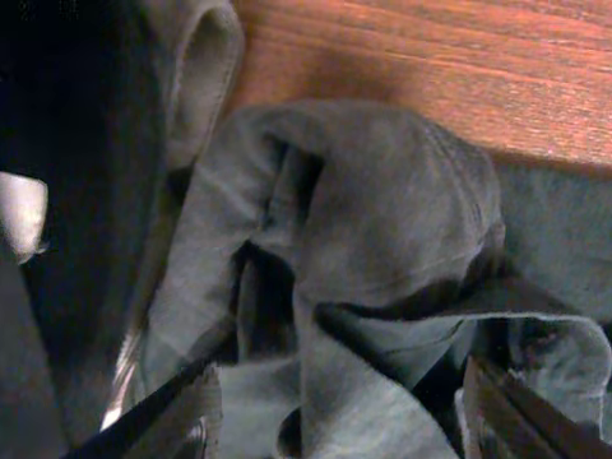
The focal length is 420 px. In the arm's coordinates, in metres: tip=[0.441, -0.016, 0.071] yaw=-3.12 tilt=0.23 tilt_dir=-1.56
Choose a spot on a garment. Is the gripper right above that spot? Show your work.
Garment: at (383, 255)
Spot straight below the gripper: (342, 338)
Error right in the image ≈ 0.010 m
Error up in the image ≈ 0.023 m
Image right, in the arm's axes = (cos(yaw), sin(yaw)) = (cos(-3.12), sin(-3.12)) = (-1.000, -0.022)
Image up, in the arm's axes = (-sin(yaw), cos(yaw)) = (0.022, -1.000)
Move = error right · image right + error up · image up = 0.010 · (-1.000, -0.022) + 0.023 · (0.022, -1.000) = (-0.009, -0.023) m
Goal = tip + move = (0.441, -0.016) + (-0.009, -0.023) = (0.432, -0.039) m
Distance to move = √((-0.009)² + (-0.023)²) = 0.025 m
Lined up (within 0.02 m)? 0.025 ≥ 0.02, so no
